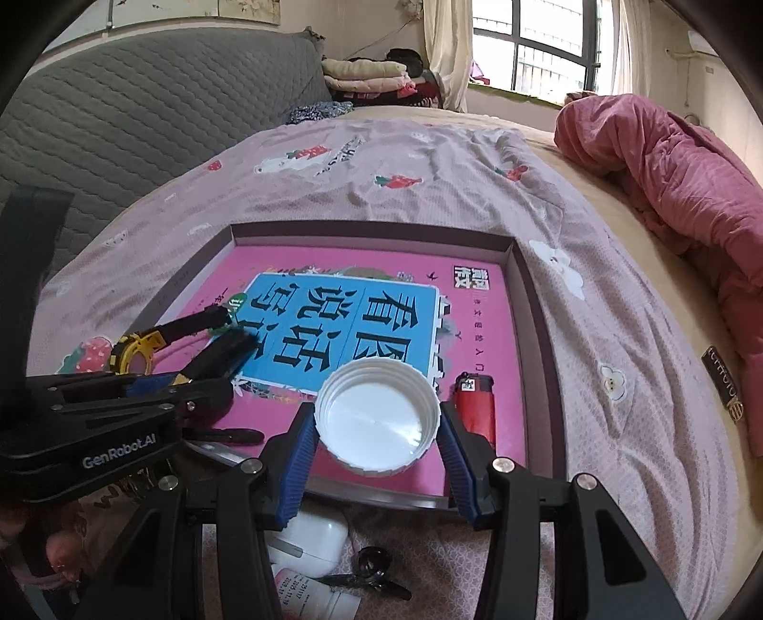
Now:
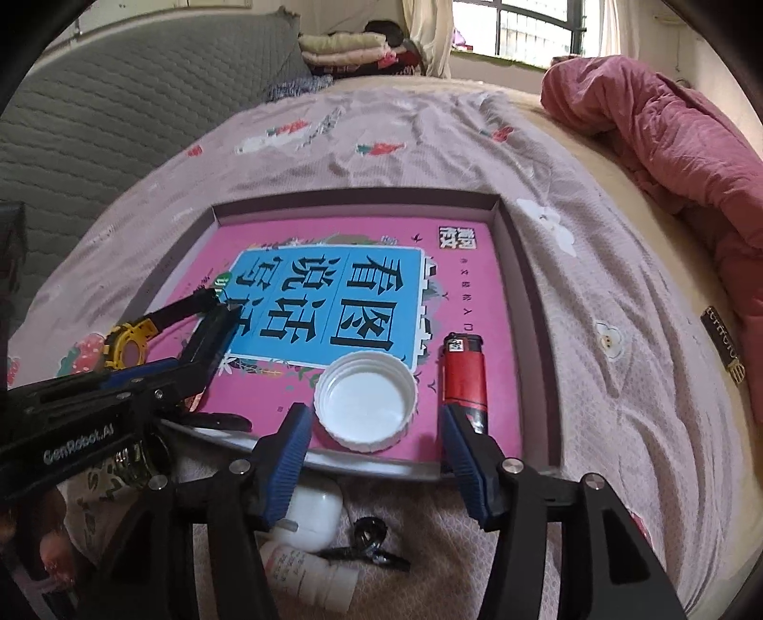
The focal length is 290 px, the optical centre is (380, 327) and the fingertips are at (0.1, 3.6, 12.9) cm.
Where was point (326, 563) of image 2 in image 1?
[329, 589]
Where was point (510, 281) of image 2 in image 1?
[521, 323]
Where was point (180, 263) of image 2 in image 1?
[195, 278]
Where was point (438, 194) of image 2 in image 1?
[454, 234]
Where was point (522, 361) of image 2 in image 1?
[530, 402]
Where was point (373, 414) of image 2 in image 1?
[382, 445]
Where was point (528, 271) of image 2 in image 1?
[539, 313]
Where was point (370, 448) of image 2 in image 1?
[378, 474]
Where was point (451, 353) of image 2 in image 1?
[463, 392]
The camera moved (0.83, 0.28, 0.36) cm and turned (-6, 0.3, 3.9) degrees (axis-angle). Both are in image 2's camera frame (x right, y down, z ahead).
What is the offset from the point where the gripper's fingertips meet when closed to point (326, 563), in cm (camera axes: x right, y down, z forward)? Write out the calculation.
Match in image 1: (329, 589)
Lens distortion: too large to triangulate
Estimated depth ≈ 9.6 cm
Right of the camera ≈ -2.4 cm
Down from the camera ≈ 10.6 cm
From the fingertips = (right, down, depth) - fingertips = (-2.4, 10.6, 9.6) - (0.1, 3.6, 12.9) = (-2.5, 7.0, -3.3) cm
Between the fingers? no
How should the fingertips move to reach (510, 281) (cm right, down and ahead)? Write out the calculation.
Match in image 1: (521, 323)
Lens distortion: small
With the camera's turn undone = (521, 323) rotated by (6, -0.3, -3.9) degrees = (519, 283)
Parallax in x = 519 - 510 = 9 px, too small to triangulate
Estimated depth ≈ 18.1 cm
Right of the camera ≈ 8.8 cm
Down from the camera ≈ -3.2 cm
From the fingertips = (right, down, depth) - fingertips = (8.8, -3.2, 18.1) - (0.1, 3.6, 12.9) = (8.7, -6.8, 5.2) cm
Between the fingers? no
